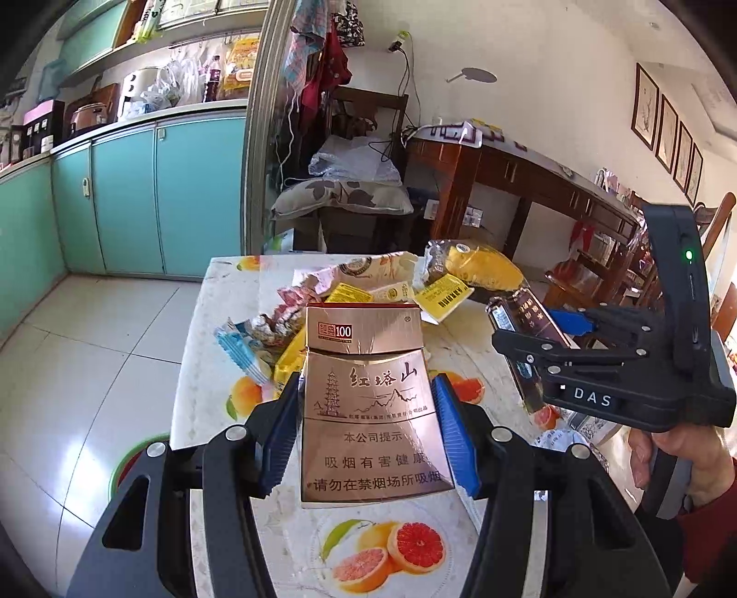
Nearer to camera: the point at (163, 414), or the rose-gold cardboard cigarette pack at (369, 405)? rose-gold cardboard cigarette pack at (369, 405)
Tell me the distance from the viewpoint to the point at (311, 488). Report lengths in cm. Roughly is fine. 8
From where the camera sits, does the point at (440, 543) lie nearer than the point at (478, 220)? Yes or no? Yes.
